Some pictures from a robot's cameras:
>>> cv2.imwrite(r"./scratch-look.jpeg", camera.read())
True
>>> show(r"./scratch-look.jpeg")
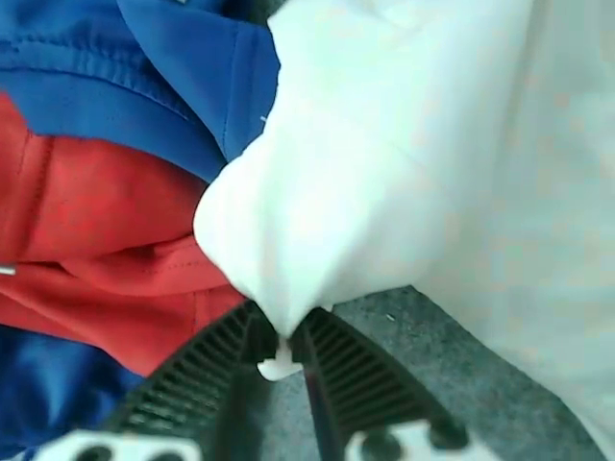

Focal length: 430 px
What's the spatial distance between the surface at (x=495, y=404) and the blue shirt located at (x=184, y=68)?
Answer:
about 15.9 cm
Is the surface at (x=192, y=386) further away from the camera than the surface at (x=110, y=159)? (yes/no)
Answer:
no
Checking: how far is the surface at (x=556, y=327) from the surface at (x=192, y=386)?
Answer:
about 11.9 cm
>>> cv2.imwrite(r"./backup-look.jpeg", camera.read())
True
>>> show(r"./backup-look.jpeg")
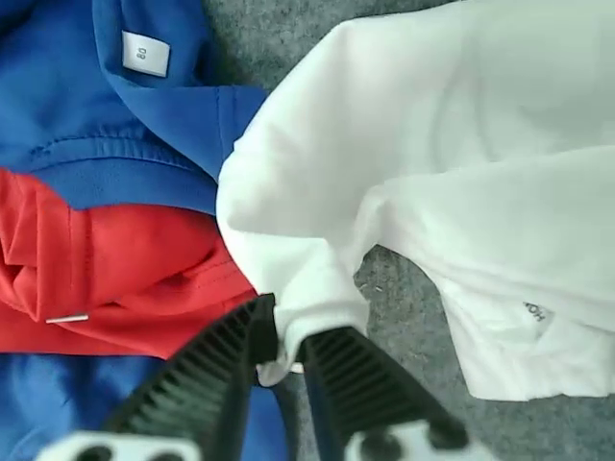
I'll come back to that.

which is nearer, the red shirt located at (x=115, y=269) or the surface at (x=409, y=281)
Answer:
the red shirt located at (x=115, y=269)
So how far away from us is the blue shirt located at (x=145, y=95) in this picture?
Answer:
about 15.6 cm
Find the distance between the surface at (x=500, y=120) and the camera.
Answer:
about 17.0 cm
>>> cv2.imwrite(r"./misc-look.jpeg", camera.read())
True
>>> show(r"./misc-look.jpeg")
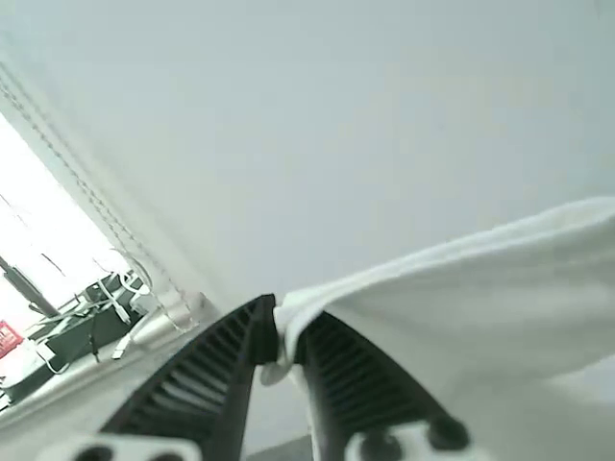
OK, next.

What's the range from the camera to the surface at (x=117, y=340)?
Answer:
about 81.4 cm
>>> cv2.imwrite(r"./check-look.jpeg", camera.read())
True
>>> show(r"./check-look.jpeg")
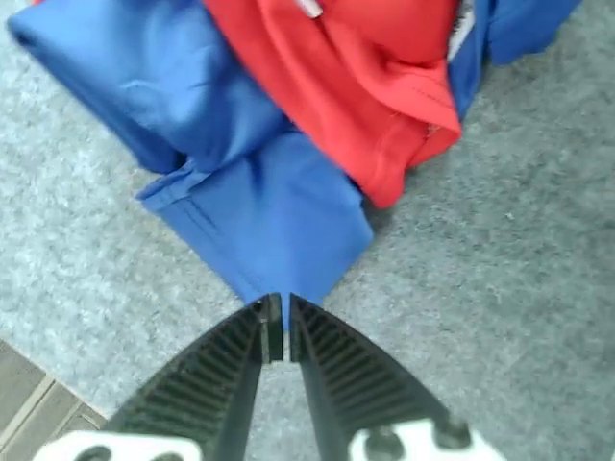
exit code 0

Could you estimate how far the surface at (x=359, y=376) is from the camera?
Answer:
about 9.4 cm
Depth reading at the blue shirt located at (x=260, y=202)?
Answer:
about 20.7 cm
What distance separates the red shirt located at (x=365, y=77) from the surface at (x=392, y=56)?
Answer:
about 1.6 cm
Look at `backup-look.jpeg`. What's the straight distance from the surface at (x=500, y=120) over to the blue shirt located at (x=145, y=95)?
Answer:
about 13.4 cm
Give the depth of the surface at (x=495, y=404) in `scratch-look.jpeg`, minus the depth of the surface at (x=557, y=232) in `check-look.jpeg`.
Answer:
-4.2 cm
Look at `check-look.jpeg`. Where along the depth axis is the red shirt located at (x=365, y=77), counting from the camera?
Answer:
about 15.9 cm
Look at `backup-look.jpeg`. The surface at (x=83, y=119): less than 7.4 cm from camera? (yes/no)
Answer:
no
